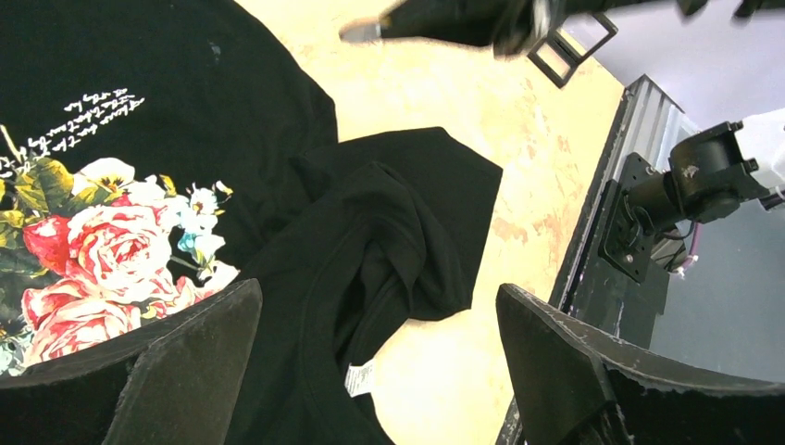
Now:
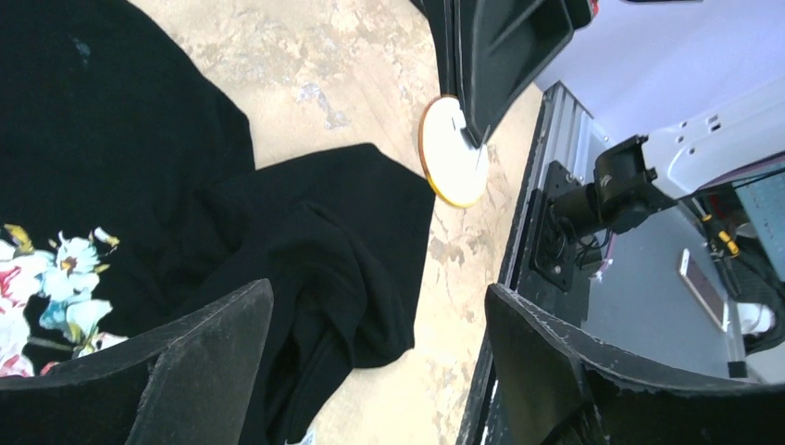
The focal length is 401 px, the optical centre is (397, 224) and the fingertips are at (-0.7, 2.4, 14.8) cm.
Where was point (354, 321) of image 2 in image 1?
[414, 270]
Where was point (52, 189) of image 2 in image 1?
[190, 151]
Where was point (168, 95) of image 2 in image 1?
[273, 83]
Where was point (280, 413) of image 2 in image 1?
[347, 340]
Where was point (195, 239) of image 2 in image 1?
[287, 195]
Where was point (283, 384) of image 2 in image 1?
[351, 317]
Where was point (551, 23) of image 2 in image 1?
out of view
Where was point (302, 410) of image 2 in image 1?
[364, 342]
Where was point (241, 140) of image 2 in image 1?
[327, 119]
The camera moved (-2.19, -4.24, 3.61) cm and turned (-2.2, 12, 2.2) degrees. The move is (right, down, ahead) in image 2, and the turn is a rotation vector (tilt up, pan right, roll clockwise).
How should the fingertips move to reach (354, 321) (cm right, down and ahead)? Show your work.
In image 1: (414, 270)
Lens distortion: small
Without the rotation = (414, 270) rotated by (2.2, -12, -2.2) degrees = (331, 256)
Shift in y = 256 - 321 = -65 px
Pixels from centre = 256 - 224 = 32 px
Depth = (focal length * move down - pixels from centre * move ahead) / shift = (401 * (-4.24) - 32 * 3.61) / (-65) = (-1700.24 - 115.52) / (-65) = -1815.76 / (-65) = 27.9 cm
Right of the camera = (x - centre x) * depth / focal length = (354 - 397) * 27.9 / 401 = -3.0 cm
Down from the camera = (y - centre y) * depth / focal length = (321 - 224) * 27.9 / 401 = 6.7 cm
Offset = (right, down, depth) - fingertips = (-3.0, 6.7, 27.9) - (-0.7, 2.4, 14.8) = (-2.3, 4.3, 13.1) cm
Is that point where the fingertips would close? no
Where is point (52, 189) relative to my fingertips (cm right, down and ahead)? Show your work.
In image 1: (190, 151)
Lens distortion: small
Without the rotation = (190, 151) rotated by (2.2, -12, -2.2) degrees = (63, 134)
Shift in y = 134 - 189 = -55 px
Pixels from centre = 134 - 224 = -90 px
Depth = (focal length * move down - pixels from centre * move ahead) / shift = (401 * (-4.24) - (-90) * 3.61) / (-55) = (-1700.24 - (-324.9)) / (-55) = -1375.34 / (-55) = 25.0 cm
Right of the camera: about -21.9 cm
Down from the camera: about -2.2 cm
Offset = (right, down, depth) - fingertips = (-21.9, -2.2, 25.0) - (-0.7, 2.4, 14.8) = (-21.2, -4.6, 10.2) cm
Is that point where the fingertips would close? no
